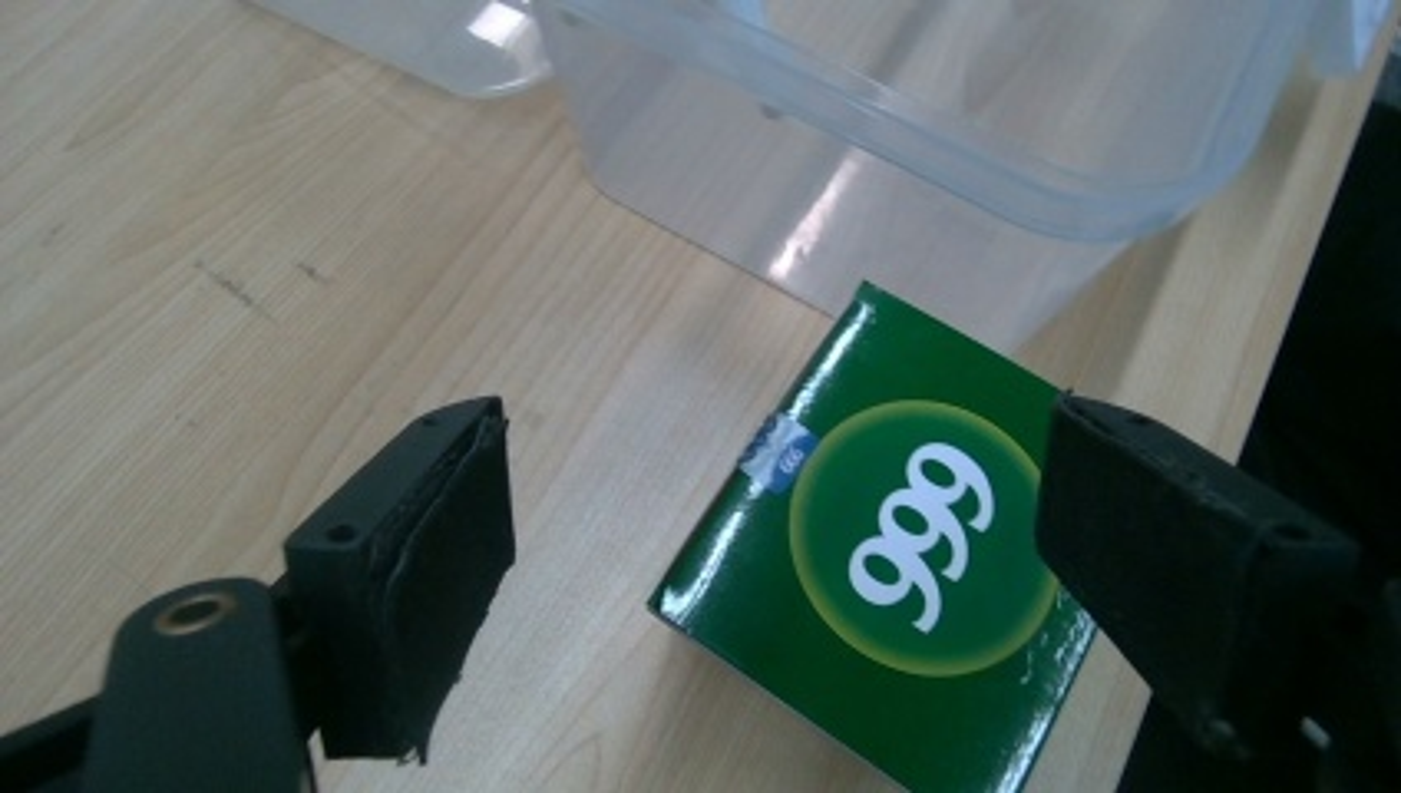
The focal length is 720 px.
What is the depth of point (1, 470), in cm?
23.4
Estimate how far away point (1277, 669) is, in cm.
6.5
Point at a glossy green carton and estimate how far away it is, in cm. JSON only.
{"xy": [857, 579], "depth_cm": 14.0}
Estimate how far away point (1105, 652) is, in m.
0.206
